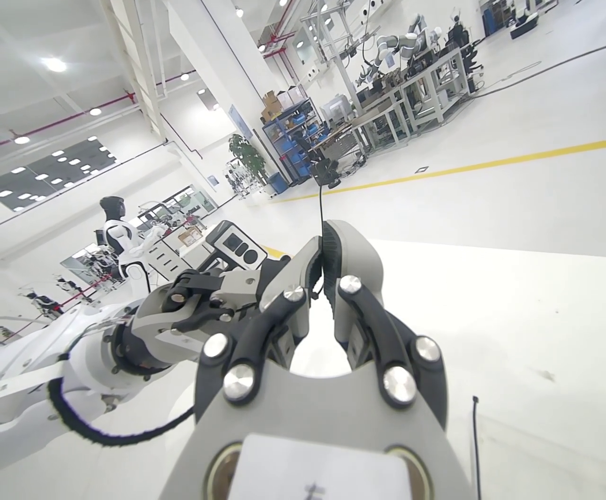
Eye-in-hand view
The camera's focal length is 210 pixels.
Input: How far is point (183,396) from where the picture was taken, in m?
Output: 0.452 meters
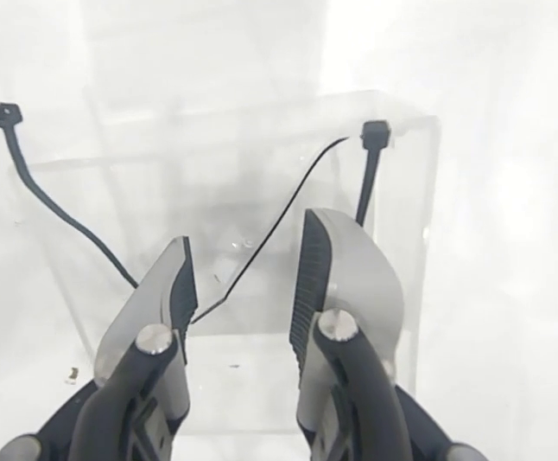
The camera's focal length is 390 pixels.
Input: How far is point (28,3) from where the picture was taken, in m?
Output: 0.103 meters
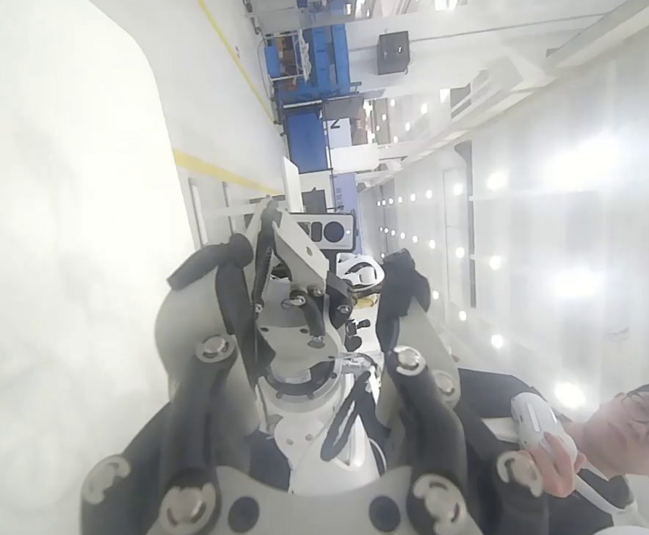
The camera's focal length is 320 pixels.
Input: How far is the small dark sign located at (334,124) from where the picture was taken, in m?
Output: 5.761 meters
